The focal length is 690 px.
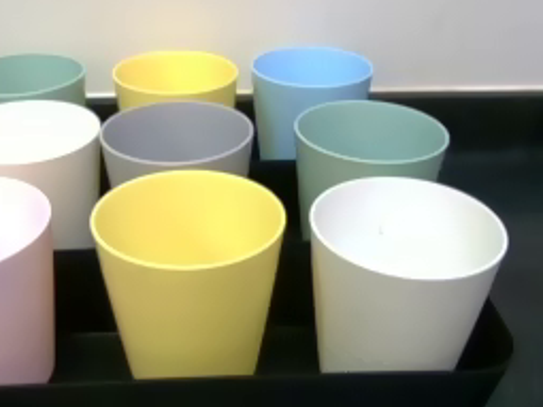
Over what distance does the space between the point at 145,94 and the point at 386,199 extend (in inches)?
5.92

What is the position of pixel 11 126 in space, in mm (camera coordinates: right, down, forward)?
(-139, -41, 367)

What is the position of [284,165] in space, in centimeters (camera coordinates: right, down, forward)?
(0.7, -2.0, 38.2)

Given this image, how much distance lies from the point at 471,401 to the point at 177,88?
0.832 feet

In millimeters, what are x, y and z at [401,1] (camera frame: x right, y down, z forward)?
(84, -131, 463)

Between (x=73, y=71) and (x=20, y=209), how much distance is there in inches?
5.83

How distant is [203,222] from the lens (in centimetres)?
30.8

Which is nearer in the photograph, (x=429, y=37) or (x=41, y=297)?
(x=41, y=297)

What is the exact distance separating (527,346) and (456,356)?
0.083 meters

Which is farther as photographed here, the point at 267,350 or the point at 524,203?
the point at 524,203

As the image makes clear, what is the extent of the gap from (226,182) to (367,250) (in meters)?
0.068

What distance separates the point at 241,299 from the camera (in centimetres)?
25.6

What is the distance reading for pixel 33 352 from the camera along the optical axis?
0.279m

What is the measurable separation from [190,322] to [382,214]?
9.8cm

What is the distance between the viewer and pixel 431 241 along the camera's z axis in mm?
293

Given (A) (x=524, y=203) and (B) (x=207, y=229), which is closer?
(B) (x=207, y=229)

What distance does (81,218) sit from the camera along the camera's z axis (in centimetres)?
34.8

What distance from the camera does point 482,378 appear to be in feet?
0.865

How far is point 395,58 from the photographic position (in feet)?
1.578

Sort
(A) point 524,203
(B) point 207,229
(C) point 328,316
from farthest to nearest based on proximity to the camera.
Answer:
1. (A) point 524,203
2. (B) point 207,229
3. (C) point 328,316

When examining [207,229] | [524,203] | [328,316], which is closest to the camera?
[328,316]

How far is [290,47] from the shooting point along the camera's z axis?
46.7cm

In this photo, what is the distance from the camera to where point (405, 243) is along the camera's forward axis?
0.980 ft
